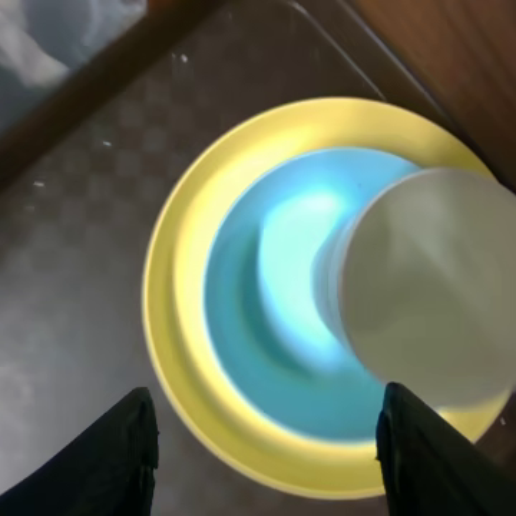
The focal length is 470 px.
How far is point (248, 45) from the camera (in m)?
0.242
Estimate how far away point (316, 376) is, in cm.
23.4
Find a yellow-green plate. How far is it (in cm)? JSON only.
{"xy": [313, 467], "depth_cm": 22.3}
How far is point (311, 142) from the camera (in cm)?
22.7
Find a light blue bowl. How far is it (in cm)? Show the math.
Position in the image: (297, 373)
Endpoints: (280, 424), (322, 151)
Span in the image = √((322 - 280)² + (424 - 151)²) = 276 px
Actual span ≈ 13.5 cm
Distance from the camera = focal length × actual span / span in the image = 470 × 13.5 / 276 = 23.0 cm
